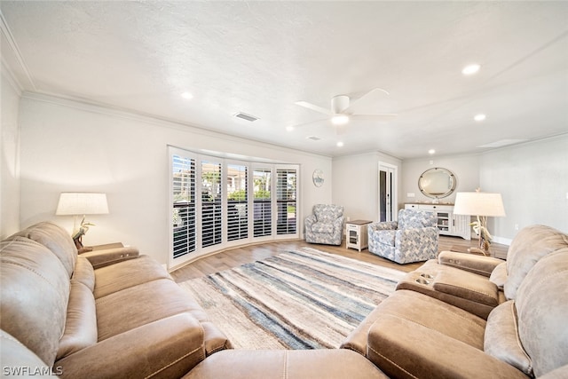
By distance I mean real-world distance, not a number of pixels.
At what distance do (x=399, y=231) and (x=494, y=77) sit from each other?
2482 mm

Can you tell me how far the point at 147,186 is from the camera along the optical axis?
3.13 m

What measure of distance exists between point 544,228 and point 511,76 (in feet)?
4.91

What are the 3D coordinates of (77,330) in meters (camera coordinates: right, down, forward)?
(-1.00, 0.69, 1.01)

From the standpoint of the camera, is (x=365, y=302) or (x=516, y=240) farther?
(x=365, y=302)

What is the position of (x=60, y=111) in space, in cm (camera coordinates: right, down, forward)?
(-269, -94, 250)

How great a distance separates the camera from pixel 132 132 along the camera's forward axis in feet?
9.82

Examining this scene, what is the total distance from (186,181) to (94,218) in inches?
52.9

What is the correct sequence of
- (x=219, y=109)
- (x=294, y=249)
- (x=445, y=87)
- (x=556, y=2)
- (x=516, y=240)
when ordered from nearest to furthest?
(x=556, y=2)
(x=516, y=240)
(x=445, y=87)
(x=219, y=109)
(x=294, y=249)

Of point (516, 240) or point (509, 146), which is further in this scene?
point (509, 146)

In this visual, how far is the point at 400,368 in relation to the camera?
86 cm

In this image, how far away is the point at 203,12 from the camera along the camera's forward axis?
4.40 ft

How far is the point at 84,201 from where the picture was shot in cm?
232

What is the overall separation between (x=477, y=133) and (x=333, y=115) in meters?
3.42

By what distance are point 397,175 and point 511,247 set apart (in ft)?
18.5

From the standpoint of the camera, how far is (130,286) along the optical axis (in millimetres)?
1699

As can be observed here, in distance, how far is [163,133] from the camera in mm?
3303

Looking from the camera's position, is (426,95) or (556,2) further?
(426,95)

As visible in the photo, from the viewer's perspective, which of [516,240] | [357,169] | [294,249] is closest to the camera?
[516,240]

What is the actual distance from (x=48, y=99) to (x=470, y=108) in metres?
5.28

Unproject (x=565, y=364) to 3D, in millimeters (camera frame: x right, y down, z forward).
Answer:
(869, 539, 640)

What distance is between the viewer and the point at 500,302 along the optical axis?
53.7 inches

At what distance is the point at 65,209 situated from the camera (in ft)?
7.32
